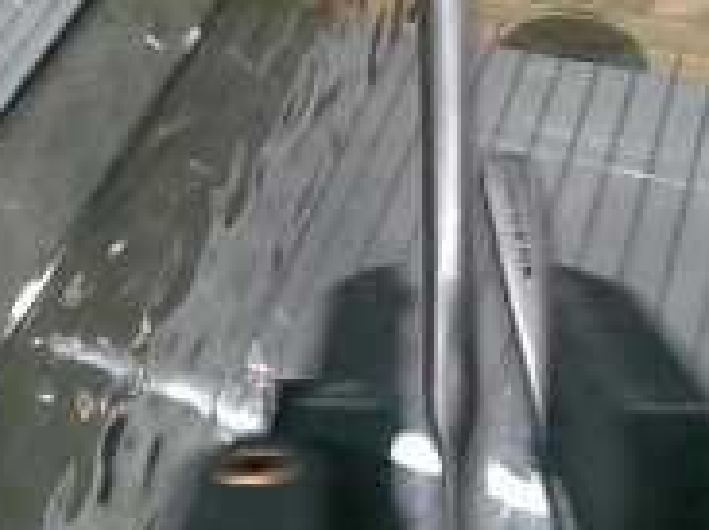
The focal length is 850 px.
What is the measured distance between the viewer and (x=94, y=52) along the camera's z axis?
16.3 centimetres

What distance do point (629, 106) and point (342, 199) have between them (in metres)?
0.08

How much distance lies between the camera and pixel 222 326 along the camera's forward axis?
192 millimetres

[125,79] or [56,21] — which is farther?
[56,21]

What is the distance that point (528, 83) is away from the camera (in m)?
0.23

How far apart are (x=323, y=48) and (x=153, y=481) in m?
0.11

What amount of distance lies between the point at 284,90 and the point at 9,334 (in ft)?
0.29

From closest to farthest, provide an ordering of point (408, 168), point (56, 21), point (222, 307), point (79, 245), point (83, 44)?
point (79, 245), point (83, 44), point (222, 307), point (408, 168), point (56, 21)

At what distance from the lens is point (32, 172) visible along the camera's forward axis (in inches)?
6.09

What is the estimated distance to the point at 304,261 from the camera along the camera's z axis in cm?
21.3

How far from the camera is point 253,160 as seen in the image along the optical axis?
18.6 centimetres

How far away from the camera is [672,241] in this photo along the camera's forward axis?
19.8 centimetres

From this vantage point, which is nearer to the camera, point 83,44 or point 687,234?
point 83,44

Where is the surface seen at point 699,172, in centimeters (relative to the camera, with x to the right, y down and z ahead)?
(8.7, -2.3, 20.8)

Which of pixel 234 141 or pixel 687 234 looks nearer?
pixel 234 141

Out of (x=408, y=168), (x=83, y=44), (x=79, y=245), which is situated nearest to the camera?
(x=79, y=245)

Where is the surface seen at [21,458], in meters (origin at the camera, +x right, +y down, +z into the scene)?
(-0.053, 0.031, 0.136)

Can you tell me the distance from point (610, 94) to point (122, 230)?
0.456ft

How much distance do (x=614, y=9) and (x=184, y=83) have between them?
5.22 inches

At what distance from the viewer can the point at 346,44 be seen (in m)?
0.22

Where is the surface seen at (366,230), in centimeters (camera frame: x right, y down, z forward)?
(0.3, -0.9, 21.4)

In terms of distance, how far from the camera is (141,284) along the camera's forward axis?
157mm

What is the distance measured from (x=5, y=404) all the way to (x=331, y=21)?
0.399ft
